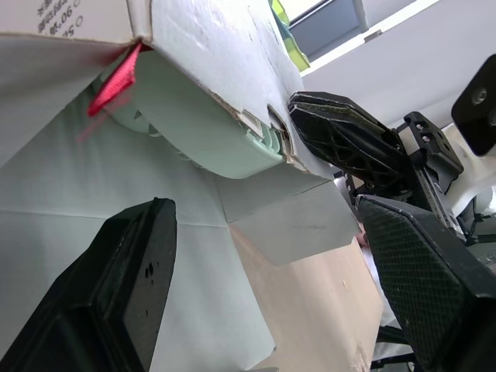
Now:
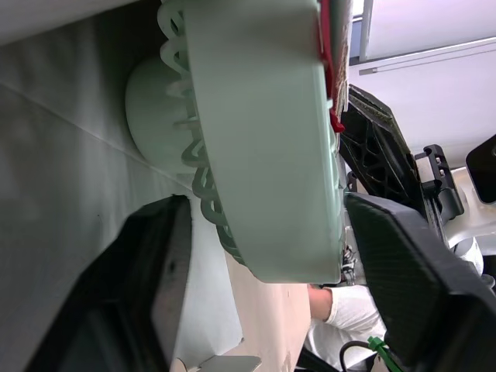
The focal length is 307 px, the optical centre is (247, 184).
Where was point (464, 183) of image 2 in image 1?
[458, 138]
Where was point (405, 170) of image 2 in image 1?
[386, 149]
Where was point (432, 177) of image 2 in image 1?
[417, 147]
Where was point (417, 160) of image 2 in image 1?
[399, 133]
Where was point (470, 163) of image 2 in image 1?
[455, 117]
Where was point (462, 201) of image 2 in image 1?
[460, 159]
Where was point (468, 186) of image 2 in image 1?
[462, 141]
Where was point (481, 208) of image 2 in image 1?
[481, 162]
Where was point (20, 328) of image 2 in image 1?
out of view
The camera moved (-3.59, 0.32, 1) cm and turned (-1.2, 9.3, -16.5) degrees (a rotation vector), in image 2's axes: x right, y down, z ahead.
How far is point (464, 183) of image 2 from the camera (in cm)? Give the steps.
Match in image 1: (458, 138)
Lens distortion: small
With the camera's turn undone = (458, 138) rotated by (1.2, -9.3, 16.5) degrees = (397, 186)
Parallax in x = 397 - 464 = -67 px
Pixels from centre = 397 - 247 = 150 px
Depth = (focal length × move right - pixels from centre × move ahead) / parallax = (307 × (-3.59) - 150 × 1) / (-67) = (-1102.13 - 150) / (-67) = -1252.13 / (-67) = 18.7 cm
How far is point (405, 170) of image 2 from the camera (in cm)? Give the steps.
Match in image 1: (386, 149)
Lens distortion: small
With the camera's turn undone = (386, 149) rotated by (1.2, -9.3, 16.5) degrees = (335, 177)
Parallax in x = 335 - 405 = -70 px
Pixels from centre = 335 - 247 = 88 px
Depth = (focal length × move right - pixels from centre × move ahead) / parallax = (307 × (-3.59) - 88 × 1) / (-70) = (-1102.13 - 88) / (-70) = -1190.13 / (-70) = 17.0 cm
